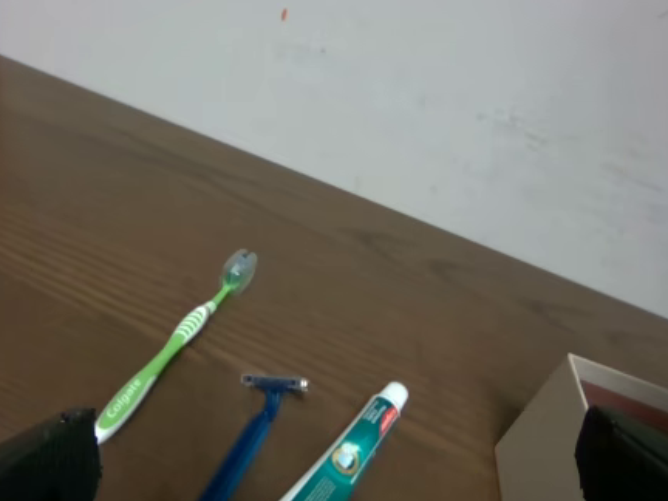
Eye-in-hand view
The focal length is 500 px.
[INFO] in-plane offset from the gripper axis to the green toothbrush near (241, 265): 7 cm left and 11 cm down
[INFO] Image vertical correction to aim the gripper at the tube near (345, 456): down
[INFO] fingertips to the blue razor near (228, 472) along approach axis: 11 cm
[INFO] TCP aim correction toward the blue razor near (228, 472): 5 cm left and 14 cm down
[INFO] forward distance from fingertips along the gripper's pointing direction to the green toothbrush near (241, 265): 28 cm
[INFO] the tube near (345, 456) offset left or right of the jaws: 1 cm right
